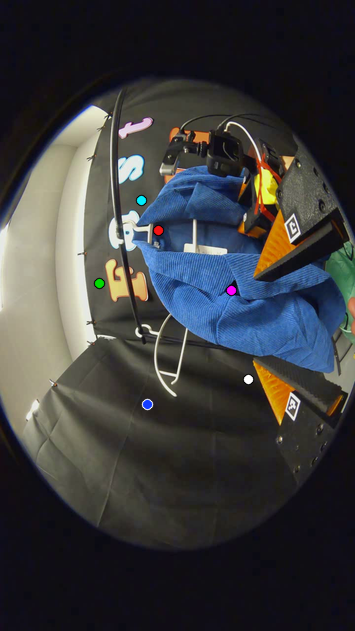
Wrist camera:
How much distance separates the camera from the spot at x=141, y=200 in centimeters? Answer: That's 65.9 centimetres.
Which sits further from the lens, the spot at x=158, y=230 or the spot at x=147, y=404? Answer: The farther one is the spot at x=147, y=404.
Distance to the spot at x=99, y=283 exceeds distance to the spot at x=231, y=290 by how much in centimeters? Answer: The spot at x=99, y=283 is farther by 67.5 centimetres.
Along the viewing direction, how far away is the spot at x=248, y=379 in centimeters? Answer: About 74.9 centimetres from the camera.
